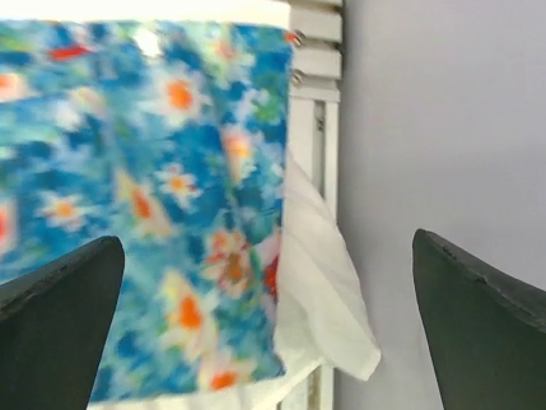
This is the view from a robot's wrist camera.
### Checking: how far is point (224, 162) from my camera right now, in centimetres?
Estimated at 27 centimetres.

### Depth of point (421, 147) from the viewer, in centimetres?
Looks like 30 centimetres.

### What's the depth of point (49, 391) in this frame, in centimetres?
Point (49, 391) sits about 11 centimetres away.

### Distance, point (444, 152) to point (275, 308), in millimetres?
Approximately 126 millimetres.

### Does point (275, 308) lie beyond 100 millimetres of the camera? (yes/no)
yes

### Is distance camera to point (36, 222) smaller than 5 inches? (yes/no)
no

